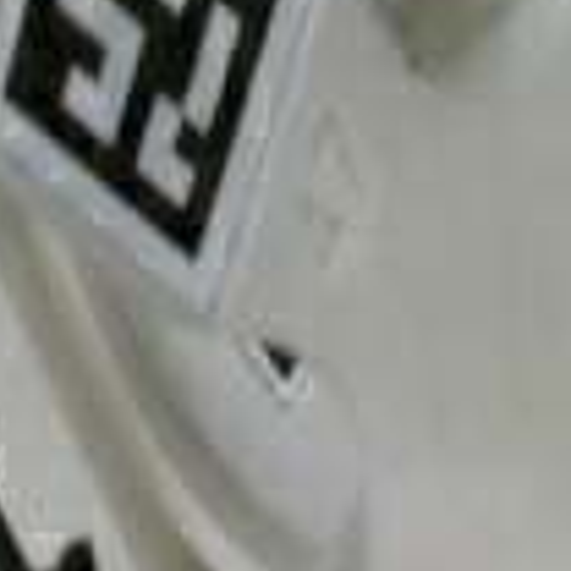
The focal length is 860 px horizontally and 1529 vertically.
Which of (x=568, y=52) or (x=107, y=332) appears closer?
(x=568, y=52)

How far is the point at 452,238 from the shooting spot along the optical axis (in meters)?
0.087

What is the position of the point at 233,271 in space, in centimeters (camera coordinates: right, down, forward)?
(-0.5, -0.1, 9.0)

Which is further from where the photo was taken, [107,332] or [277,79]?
[107,332]

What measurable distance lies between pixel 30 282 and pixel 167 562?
4.9 cm

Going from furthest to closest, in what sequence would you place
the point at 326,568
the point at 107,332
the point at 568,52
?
1. the point at 107,332
2. the point at 326,568
3. the point at 568,52

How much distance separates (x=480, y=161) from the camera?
0.085m

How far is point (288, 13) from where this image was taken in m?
0.082

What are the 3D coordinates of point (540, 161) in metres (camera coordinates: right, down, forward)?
(0.026, -0.007, 0.084)

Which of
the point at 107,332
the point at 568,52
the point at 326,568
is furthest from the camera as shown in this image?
the point at 107,332

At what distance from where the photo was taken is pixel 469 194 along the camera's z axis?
0.283 feet

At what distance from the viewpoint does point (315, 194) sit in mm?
87

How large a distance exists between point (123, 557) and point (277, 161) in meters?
0.135

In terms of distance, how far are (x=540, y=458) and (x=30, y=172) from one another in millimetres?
55

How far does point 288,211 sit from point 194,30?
0.045 ft

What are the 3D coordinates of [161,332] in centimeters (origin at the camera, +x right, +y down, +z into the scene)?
(-2.9, 0.6, 21.7)

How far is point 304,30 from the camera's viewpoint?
0.270 ft

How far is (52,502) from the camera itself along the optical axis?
8.11 inches

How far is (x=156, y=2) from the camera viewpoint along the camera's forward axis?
0.272ft

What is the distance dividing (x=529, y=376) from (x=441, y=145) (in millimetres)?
18

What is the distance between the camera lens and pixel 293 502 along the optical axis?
0.224 m
